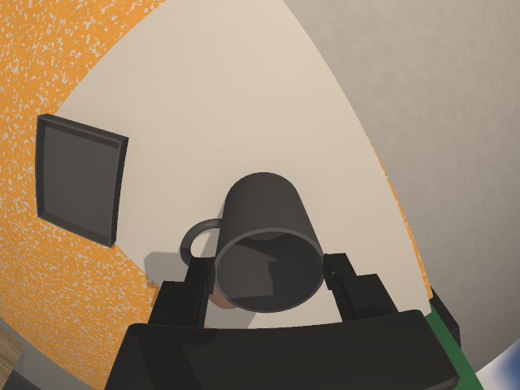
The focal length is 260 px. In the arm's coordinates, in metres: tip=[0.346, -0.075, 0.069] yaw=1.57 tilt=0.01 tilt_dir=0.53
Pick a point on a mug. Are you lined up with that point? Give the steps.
Mug: pixel (266, 256)
Going straight down, the gripper lands at: (260, 189)
Error right in the image ~ 0.004 m
Error up in the image ~ -0.065 m
Image right, in the arm's axes = (cos(yaw), sin(yaw)) = (cos(1.57), sin(1.57)) = (0.001, 1.000)
Image up, in the arm's axes = (-sin(yaw), cos(yaw)) = (-1.000, 0.001)
Move = error right * image right + error up * image up = 0.004 * (0.001, 1.000) + (-0.065) * (-1.000, 0.001) = (0.065, 0.004) m
Goal = tip + move = (0.346, -0.075) + (0.065, 0.004) = (0.411, -0.071) m
Length of the move = sqrt(0.065**2 + 0.004**2) = 0.065 m
Lined up (within 0.02 m)? 0.065 >= 0.02, so no
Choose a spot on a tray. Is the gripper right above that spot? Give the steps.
Tray: pixel (79, 177)
Going straight down, the gripper lands at: (260, 189)
Error right in the image ~ -0.219 m
Error up in the image ~ 0.022 m
Image right, in the arm's axes = (cos(yaw), sin(yaw)) = (cos(1.57), sin(1.57)) = (0.001, 1.000)
Image up, in the arm's axes = (-sin(yaw), cos(yaw)) = (-1.000, 0.001)
Move = error right * image right + error up * image up = -0.219 * (0.001, 1.000) + 0.022 * (-1.000, 0.001) = (-0.022, -0.219) m
Goal = tip + move = (0.346, -0.075) + (-0.022, -0.219) = (0.324, -0.294) m
Length of the move = sqrt((-0.022)**2 + (-0.219)**2) = 0.220 m
Lined up (within 0.02 m)? 0.220 >= 0.02, so no
